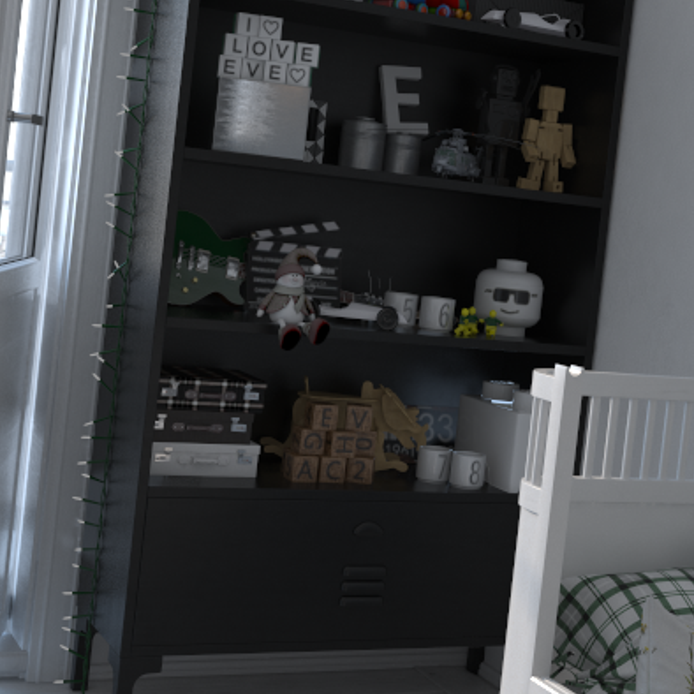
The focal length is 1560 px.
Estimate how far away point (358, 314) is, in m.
3.017
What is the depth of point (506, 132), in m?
3.216
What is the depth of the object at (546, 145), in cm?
323.7
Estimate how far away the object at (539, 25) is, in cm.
312.5
